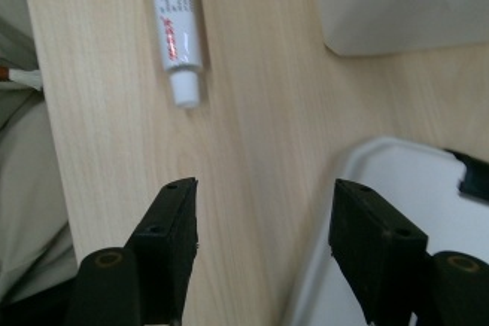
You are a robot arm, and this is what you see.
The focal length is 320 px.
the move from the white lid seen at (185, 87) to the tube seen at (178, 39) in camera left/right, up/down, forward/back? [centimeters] Left: 0.4 cm, up: 2.4 cm and back: 0.3 cm.
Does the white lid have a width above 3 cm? No.
